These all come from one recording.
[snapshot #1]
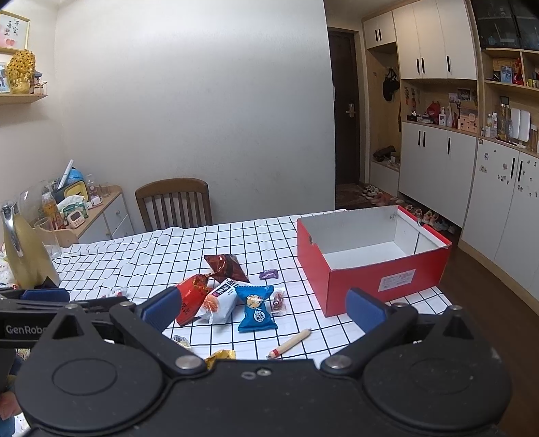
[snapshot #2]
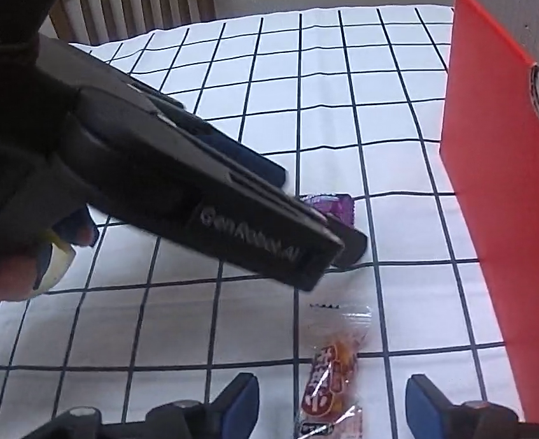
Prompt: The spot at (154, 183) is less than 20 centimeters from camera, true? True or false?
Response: true

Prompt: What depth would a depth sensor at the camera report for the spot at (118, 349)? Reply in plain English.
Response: Looks like 20 centimeters.

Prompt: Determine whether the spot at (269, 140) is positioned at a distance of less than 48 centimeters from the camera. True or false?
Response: true

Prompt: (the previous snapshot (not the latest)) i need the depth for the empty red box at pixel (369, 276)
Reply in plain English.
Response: Roughly 38 centimeters.

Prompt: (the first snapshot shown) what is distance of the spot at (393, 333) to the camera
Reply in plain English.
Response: 7 centimeters or so.

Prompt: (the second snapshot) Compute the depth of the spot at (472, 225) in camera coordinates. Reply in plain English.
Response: It's about 21 centimeters away.

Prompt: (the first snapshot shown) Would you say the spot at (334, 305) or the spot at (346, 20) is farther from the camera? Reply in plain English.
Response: The spot at (346, 20), it's more distant.

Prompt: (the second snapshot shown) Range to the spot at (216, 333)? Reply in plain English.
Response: 20 centimeters or so.

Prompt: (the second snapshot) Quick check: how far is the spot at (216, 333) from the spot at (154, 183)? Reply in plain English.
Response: Just about 12 centimeters.

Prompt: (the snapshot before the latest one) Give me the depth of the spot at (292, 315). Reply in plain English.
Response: Roughly 42 centimeters.

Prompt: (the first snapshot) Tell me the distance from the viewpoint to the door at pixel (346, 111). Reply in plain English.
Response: Approximately 280 centimeters.

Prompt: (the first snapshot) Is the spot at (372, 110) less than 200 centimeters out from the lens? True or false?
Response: false

